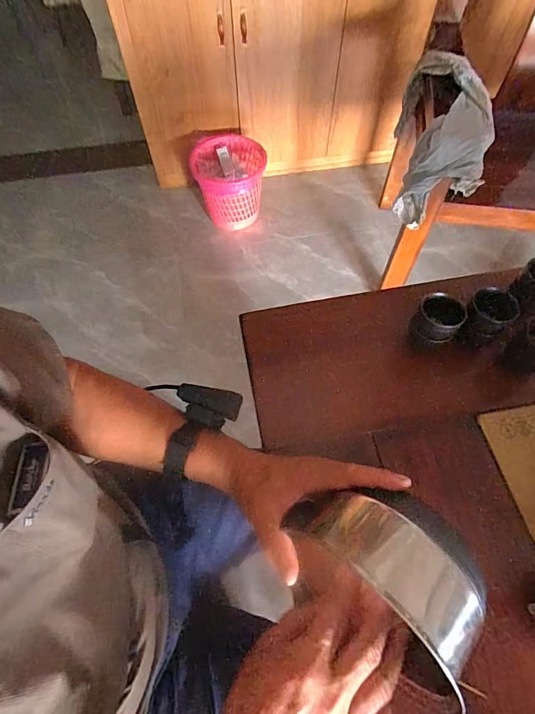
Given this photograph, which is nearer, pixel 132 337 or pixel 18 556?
pixel 18 556

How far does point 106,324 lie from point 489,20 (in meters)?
1.623

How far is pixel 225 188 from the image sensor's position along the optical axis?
1.321 metres

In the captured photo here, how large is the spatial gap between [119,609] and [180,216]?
140.2 cm

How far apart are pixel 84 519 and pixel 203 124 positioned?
5.322 feet

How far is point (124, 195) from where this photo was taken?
153.9cm

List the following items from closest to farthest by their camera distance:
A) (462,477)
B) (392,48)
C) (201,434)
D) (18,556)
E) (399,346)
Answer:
(18,556) → (201,434) → (462,477) → (399,346) → (392,48)

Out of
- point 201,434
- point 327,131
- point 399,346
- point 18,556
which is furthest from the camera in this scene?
point 327,131

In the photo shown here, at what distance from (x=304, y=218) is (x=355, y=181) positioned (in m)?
0.373

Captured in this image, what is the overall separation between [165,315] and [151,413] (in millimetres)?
930

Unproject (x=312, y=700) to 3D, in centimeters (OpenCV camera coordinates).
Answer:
(3.2, 24.9, 29.3)

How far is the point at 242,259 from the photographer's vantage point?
1.440 meters

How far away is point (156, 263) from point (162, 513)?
1.086 metres

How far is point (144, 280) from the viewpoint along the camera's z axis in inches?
55.22

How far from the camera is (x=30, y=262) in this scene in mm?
1398

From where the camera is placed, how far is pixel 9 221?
145.0 cm

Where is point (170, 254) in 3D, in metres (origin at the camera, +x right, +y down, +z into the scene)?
(-0.368, -0.388, 1.473)

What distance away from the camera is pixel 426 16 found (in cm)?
126.6

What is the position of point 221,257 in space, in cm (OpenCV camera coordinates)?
(-17.4, -37.1, 145.3)

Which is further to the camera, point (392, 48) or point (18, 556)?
point (392, 48)

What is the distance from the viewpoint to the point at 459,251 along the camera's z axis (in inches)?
59.70

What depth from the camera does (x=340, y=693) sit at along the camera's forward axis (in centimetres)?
30.1
